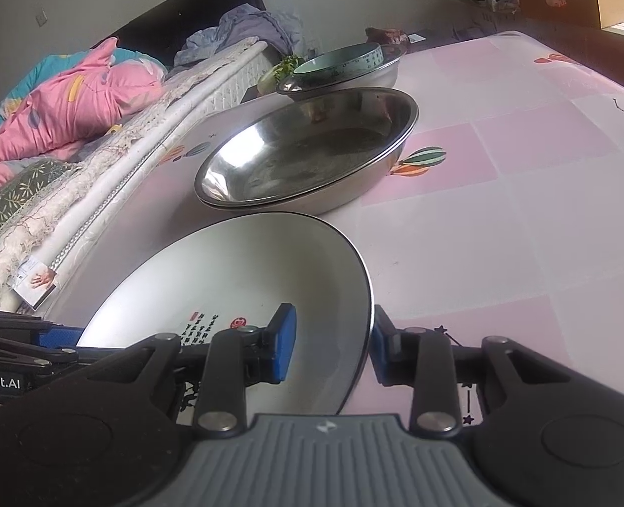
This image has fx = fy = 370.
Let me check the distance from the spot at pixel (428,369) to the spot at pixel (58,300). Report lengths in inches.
Roughly 15.4 in.
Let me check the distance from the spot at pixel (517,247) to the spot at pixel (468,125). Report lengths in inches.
Roughly 6.2 in.
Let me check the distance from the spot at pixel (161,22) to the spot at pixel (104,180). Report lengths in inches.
Roughly 65.5 in.
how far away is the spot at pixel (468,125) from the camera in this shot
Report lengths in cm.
Roughly 28.8 cm.
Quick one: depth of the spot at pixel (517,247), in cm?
Roughly 17.6 cm.
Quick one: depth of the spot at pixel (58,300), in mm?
Roughly 329 mm.
